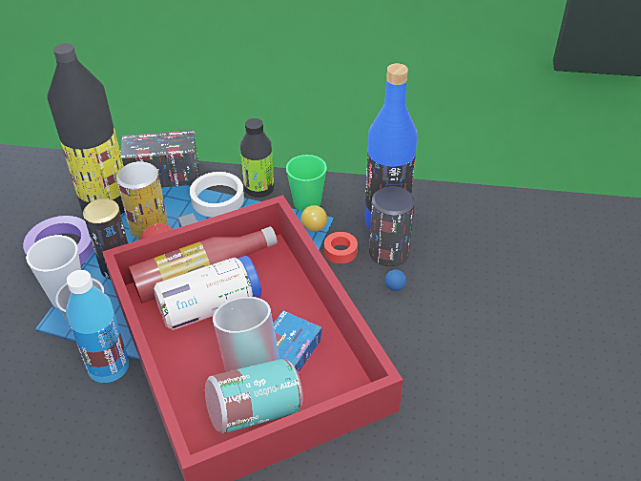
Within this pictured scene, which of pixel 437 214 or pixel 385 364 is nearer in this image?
pixel 385 364

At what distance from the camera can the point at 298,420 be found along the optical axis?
97.1cm

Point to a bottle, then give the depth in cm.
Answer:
(391,140), 117.7 cm

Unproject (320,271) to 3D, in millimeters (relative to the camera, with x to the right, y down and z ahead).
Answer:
(1, 46, 1156)

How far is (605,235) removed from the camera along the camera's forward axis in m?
1.308

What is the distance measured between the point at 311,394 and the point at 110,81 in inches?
81.11

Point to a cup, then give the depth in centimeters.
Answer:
(306, 188), 130.5 centimeters

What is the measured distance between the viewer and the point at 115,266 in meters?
1.159

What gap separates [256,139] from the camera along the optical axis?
1.304m

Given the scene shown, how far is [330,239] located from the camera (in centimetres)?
128.0

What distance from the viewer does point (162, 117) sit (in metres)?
2.666

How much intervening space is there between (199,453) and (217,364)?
19.8 centimetres

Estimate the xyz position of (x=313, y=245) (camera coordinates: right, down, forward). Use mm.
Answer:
(-11, 8, 1187)

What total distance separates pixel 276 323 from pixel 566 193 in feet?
1.955

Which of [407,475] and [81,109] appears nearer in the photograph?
[407,475]

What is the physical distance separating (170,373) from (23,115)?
6.178ft

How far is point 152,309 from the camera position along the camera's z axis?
119.3cm

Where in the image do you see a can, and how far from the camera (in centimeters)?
[391,225], 119.1 centimeters

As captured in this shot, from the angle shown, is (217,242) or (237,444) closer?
(237,444)

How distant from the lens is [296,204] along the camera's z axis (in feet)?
4.436
